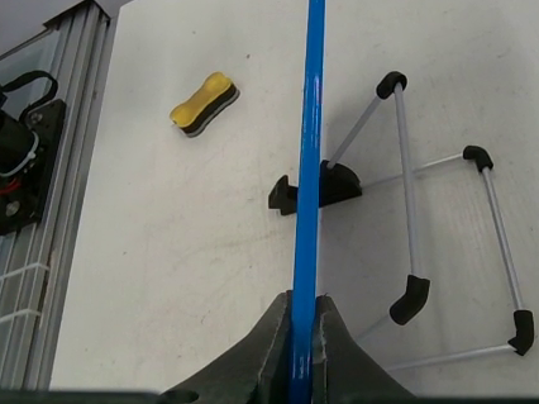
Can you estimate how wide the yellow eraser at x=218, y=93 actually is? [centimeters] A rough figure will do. About 3 cm.
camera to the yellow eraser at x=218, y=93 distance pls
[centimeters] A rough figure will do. About 50 cm.
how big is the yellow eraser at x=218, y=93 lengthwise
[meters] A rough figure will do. About 0.07 m.
